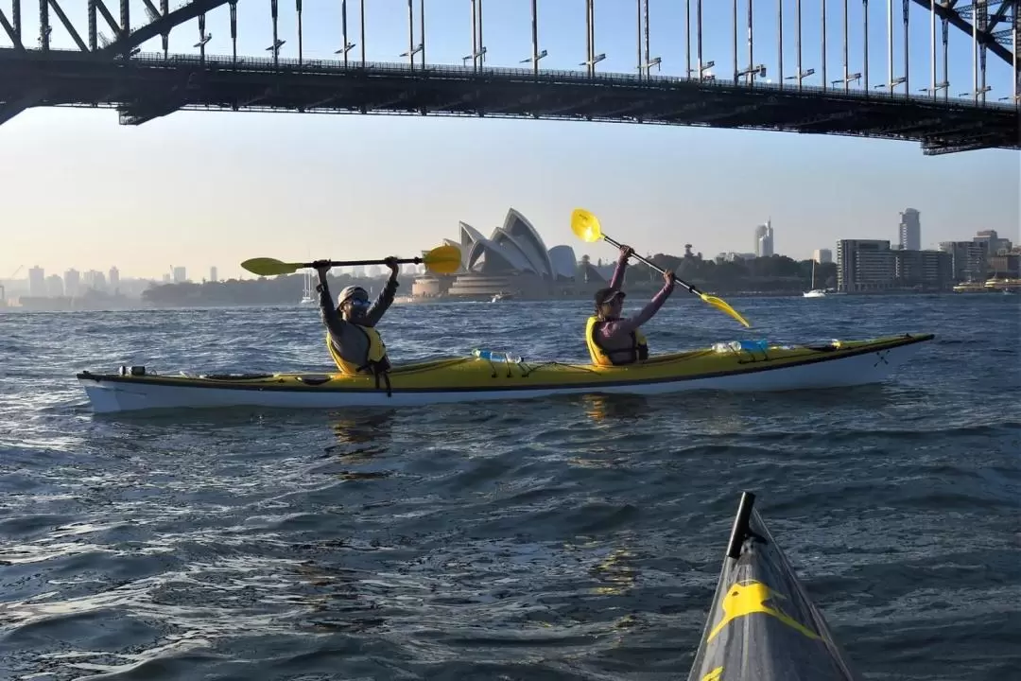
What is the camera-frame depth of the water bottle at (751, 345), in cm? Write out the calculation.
Opposite edges: (734, 345), (768, 346)
Real span parallel to the image plane ≈ 34.1 cm
Span in the image = √((768 − 734)² + (346 − 345)²) = 34 px
Focal length ≈ 970 px
Distance from the camera = focal length × real span ÷ span in the image = 970 × 34.1 ÷ 34 = 972.9 cm
